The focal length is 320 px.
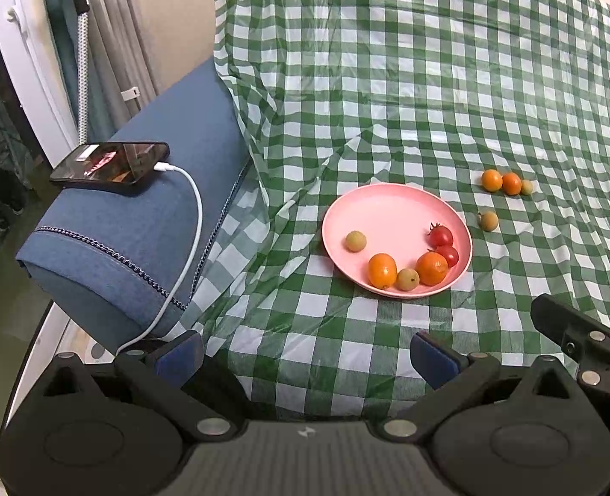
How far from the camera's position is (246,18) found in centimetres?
52.4

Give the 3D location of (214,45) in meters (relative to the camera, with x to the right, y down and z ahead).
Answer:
(-0.180, -0.404, 0.523)

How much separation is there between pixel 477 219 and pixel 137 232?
0.449m

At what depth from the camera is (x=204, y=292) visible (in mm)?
323

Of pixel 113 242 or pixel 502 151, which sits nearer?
pixel 113 242

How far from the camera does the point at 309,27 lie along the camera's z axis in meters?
0.554

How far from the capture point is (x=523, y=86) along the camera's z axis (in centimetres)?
53.0

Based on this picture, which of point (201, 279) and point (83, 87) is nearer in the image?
point (201, 279)

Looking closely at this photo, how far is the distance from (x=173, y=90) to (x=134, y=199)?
0.955 ft

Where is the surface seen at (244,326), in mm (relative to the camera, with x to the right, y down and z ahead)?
(-66, 85, 332)

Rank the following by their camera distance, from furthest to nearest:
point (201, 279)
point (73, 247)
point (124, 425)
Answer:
point (201, 279) > point (73, 247) > point (124, 425)

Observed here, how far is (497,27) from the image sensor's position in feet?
1.612

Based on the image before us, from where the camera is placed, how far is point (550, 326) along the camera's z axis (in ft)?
0.366

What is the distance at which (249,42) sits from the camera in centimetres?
54.0

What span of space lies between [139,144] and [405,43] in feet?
1.860

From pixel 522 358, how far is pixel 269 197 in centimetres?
39.0

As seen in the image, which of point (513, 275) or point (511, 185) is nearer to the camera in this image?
point (513, 275)

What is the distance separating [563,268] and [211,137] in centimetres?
52.1

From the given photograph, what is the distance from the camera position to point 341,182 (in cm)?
50.3

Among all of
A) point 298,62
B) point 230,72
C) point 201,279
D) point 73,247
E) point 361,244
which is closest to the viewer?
point 73,247

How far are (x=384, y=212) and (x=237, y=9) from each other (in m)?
0.521

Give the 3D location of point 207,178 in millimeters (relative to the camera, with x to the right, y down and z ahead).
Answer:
(-120, -86, 374)

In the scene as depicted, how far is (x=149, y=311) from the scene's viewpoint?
10.19 inches
